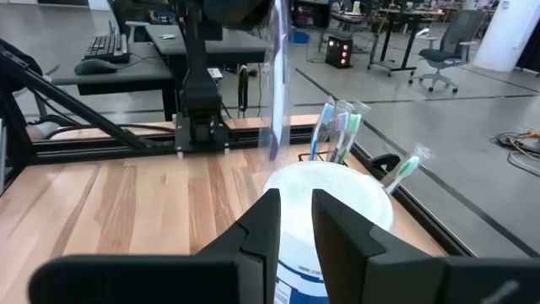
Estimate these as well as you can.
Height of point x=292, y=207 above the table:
21.9 cm
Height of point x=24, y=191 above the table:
0.0 cm
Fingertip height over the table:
28.3 cm
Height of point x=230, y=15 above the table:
32.9 cm
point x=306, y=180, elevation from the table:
21.7 cm
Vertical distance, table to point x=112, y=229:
0.0 cm
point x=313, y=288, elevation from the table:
17.4 cm
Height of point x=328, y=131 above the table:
14.9 cm
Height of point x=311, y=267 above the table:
19.3 cm
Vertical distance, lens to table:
35.6 cm
